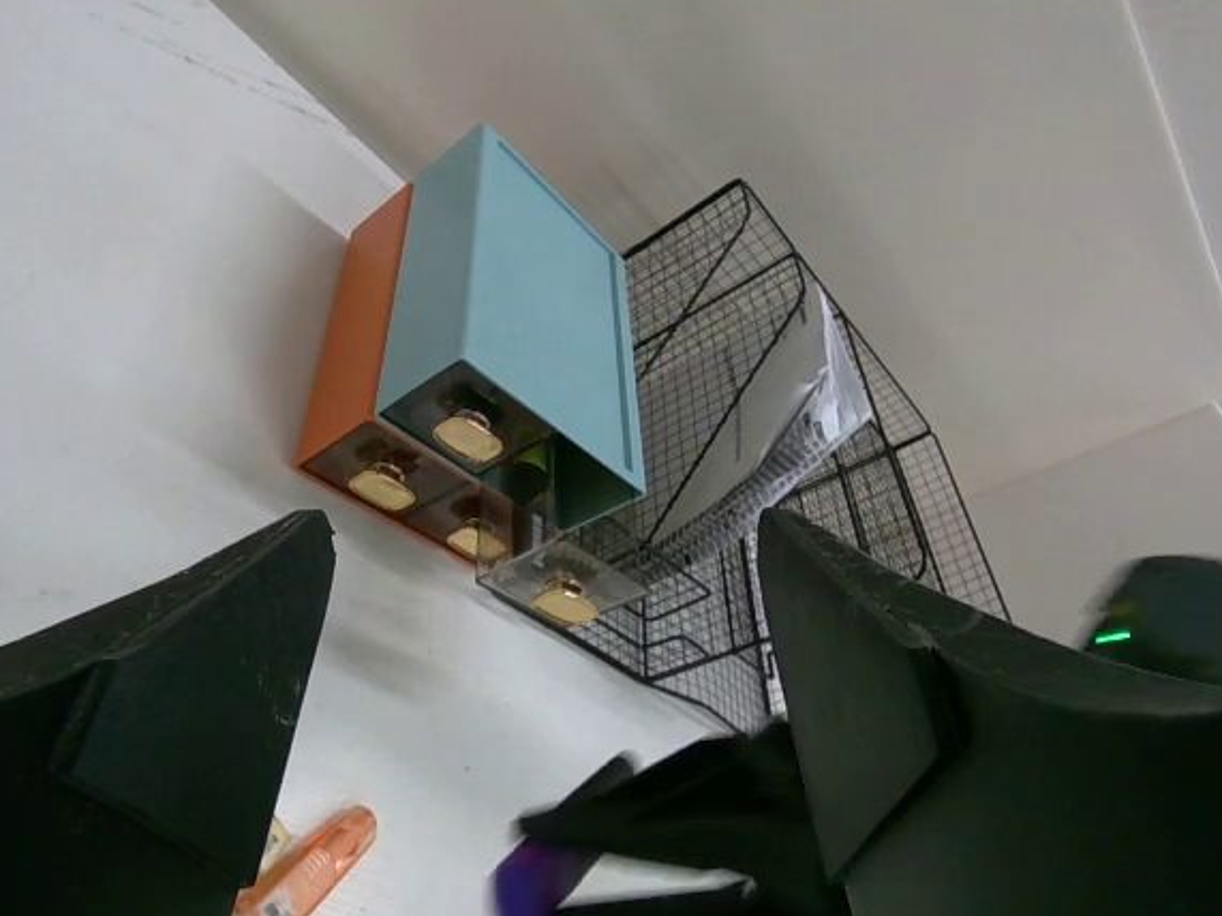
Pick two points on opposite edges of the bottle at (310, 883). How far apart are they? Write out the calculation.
True span ≈ 2.5 cm
Edges: (289, 857), (323, 898)
Span in the image = √((323 − 289)² + (898 − 857)²) = 53 px
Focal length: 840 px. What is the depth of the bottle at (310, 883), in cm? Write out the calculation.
Depth = focal length × true span ÷ span in the image = 840 × 2.5 ÷ 53 = 39.6 cm
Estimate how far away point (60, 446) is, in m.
0.396
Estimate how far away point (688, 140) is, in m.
0.740
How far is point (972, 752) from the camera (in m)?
0.070
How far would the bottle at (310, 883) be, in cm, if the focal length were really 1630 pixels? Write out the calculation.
Depth = focal length × true span ÷ span in the image = 1630 × 2.5 ÷ 53 = 76.9 cm
